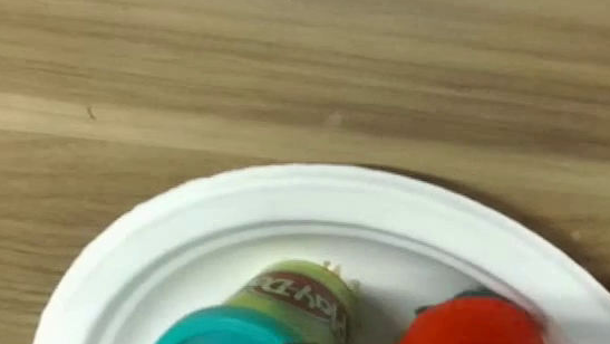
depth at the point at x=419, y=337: 20.7 centimetres.
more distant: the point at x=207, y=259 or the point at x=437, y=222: The point at x=207, y=259.
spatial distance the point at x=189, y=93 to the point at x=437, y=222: 8.2 centimetres.
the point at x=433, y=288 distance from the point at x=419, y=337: 3.0 centimetres.
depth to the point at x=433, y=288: 23.5 centimetres.
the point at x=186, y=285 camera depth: 25.7 centimetres.
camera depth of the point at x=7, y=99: 26.4 centimetres.
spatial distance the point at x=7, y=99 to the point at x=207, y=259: 7.9 centimetres.
